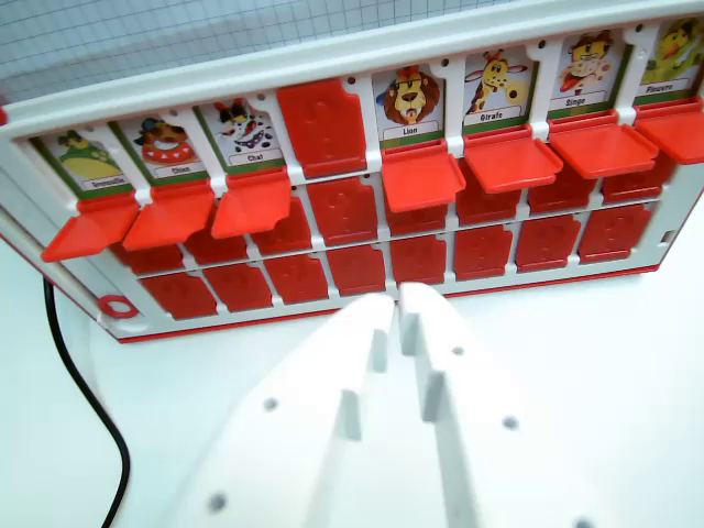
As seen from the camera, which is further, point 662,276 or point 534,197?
point 662,276

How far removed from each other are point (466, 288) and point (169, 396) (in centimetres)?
18.6

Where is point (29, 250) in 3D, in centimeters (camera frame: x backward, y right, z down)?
(-16.5, -14.1, 0.0)

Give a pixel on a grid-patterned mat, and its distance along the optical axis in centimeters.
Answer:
[165, 33], 11.2 centimeters

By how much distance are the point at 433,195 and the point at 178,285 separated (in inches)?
5.39

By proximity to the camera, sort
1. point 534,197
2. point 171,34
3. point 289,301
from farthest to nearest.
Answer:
point 289,301
point 534,197
point 171,34

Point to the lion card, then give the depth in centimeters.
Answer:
(409, 101), 13.6 centimeters

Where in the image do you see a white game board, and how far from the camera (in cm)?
[330,57], 12.0 cm

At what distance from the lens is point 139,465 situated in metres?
0.23

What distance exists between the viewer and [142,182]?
14.9 centimetres

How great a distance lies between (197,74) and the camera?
120 millimetres

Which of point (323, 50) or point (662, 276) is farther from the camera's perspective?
point (662, 276)

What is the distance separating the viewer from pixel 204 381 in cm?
22.8

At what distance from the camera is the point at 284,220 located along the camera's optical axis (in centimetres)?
16.7

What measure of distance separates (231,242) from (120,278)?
0.06 m

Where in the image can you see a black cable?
[83, 385]

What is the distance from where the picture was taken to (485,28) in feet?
0.38

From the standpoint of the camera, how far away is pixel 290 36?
116 millimetres

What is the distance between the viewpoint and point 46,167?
0.460ft

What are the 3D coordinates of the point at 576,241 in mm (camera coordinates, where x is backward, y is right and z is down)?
(-193, 113, -4)

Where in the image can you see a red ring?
[116,306]

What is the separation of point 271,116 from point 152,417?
0.20 m
